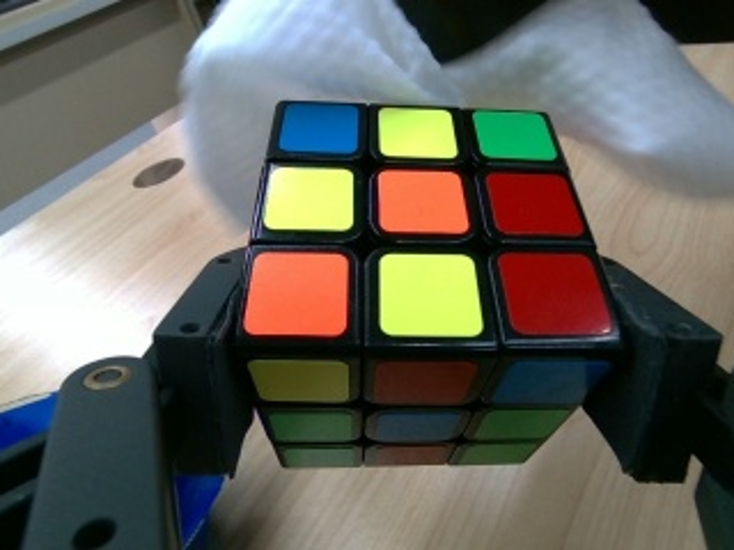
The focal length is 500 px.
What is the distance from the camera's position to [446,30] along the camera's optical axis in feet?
0.378

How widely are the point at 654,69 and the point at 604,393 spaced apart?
75 mm

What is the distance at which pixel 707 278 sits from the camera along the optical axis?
8.37 inches

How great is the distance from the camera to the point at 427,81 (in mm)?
116

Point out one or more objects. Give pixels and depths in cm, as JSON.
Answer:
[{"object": "cube", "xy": [420, 287], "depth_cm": 7.1}, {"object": "wipe", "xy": [606, 81], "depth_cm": 11.0}]

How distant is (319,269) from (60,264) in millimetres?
360

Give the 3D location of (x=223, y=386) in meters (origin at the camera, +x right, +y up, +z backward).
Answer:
(-0.021, -0.016, -0.071)

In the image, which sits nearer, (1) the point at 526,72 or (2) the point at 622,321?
(2) the point at 622,321

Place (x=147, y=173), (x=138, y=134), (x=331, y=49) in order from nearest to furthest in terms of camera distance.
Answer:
(x=331, y=49) → (x=147, y=173) → (x=138, y=134)

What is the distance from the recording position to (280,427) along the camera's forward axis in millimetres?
88

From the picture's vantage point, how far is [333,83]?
4.47 inches

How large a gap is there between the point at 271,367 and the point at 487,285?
3.3 cm

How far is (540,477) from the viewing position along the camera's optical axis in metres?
0.166

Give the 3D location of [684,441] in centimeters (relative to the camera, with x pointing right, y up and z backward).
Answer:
(4.4, -2.3, -6.9)

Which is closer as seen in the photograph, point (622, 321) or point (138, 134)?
point (622, 321)

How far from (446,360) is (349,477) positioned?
13.1 cm

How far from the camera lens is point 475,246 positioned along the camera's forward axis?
0.077m

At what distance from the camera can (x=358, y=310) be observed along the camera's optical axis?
68 millimetres
